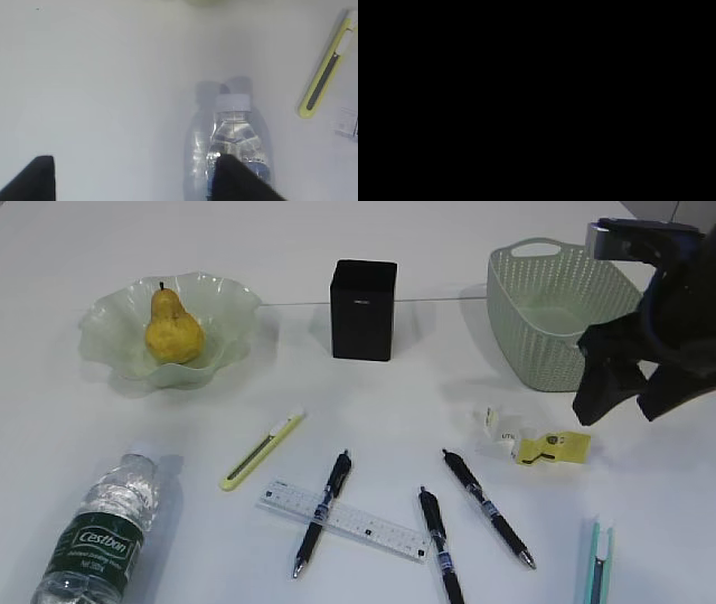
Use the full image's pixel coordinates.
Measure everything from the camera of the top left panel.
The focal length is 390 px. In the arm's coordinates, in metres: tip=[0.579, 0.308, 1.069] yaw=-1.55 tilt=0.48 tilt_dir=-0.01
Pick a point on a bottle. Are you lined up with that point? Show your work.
Bottle: pixel (233, 142)
Going straight down, the gripper lands at: (126, 146)
Gap right in the image ≈ 0.102 m
Gap up in the image ≈ 0.007 m
Image right, in the arm's axes = (cos(yaw), sin(yaw)) = (cos(-1.55), sin(-1.55)) = (0.021, -1.000)
Image up, in the arm's axes = (-sin(yaw), cos(yaw)) = (1.000, 0.021)
Move = gap right × image right + gap up × image up = 0.102 × (0.021, -1.000) + 0.007 × (1.000, 0.021) = (0.009, -0.102) m
New position = tip + move = (0.579, 0.308) + (0.009, -0.102) = (0.588, 0.206) m
Distance to move = √(0.009² + (-0.102)²) = 0.102 m
Lined up (within 0.02 m)? 0.102 ≥ 0.02, so no
